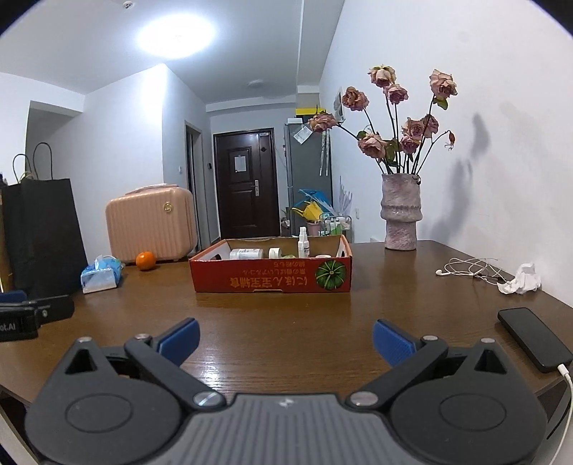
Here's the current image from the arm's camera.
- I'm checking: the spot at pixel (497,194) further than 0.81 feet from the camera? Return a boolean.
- true
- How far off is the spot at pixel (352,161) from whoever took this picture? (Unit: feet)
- 7.0 feet
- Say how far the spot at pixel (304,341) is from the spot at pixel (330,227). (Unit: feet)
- 6.4 feet
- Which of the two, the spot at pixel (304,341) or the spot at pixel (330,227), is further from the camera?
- the spot at pixel (330,227)
